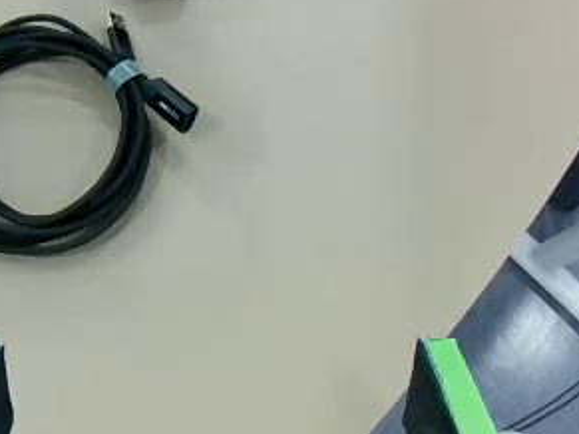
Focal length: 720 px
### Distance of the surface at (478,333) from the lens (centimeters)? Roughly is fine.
130

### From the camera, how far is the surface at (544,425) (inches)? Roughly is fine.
50

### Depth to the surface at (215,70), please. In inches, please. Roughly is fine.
16

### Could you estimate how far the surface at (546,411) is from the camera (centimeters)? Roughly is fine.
128

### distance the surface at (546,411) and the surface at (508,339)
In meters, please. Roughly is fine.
0.16

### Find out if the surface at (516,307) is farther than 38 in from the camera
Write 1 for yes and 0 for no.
1

